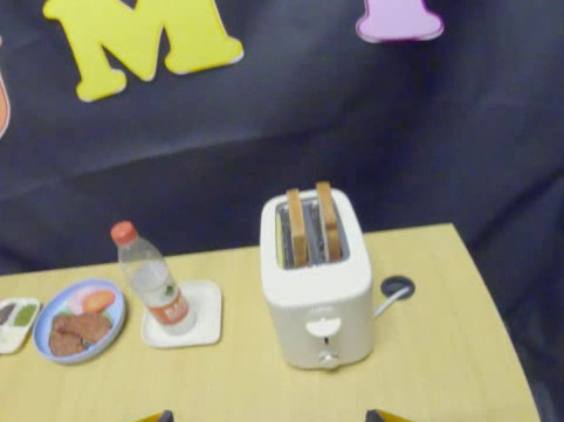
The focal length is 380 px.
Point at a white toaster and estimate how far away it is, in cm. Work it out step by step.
Position in the image: (317, 296)
Opposite edges: (262, 289), (371, 268)
Size in pixels = √((371 - 262)² + (289 - 268)²) = 111 px
True size ≈ 12.1 cm
Distance from the camera = focal length · true size / size in pixels = 380 · 12.1 / 111 = 41.4 cm
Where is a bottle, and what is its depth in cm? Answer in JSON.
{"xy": [155, 279], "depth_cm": 49.2}
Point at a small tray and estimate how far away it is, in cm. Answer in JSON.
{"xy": [8, 323], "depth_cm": 62.7}
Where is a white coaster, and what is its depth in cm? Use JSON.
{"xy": [205, 317], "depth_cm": 60.0}
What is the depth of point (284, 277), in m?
0.413
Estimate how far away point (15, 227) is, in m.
0.795
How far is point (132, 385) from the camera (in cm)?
51.3
